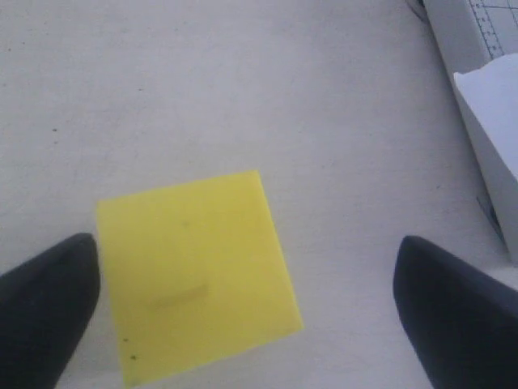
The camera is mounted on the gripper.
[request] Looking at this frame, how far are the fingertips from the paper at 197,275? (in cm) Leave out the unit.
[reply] 2.4
